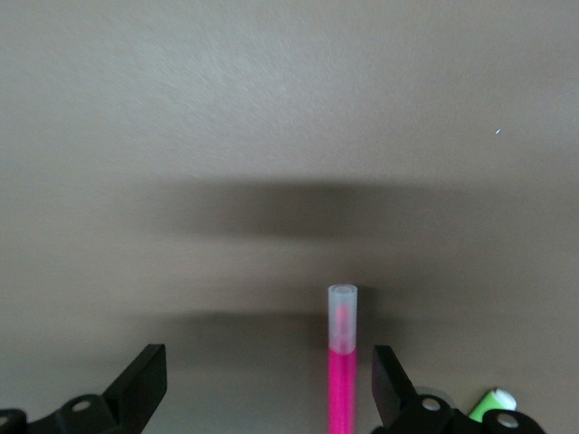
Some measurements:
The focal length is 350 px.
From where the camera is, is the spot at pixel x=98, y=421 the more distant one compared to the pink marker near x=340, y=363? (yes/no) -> No
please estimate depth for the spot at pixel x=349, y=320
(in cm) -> 19.3 cm
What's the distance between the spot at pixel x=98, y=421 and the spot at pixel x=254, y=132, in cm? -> 13.1 cm
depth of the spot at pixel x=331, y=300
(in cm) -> 19.3 cm
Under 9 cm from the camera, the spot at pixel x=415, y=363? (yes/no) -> No
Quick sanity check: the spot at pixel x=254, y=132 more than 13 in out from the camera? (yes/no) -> No
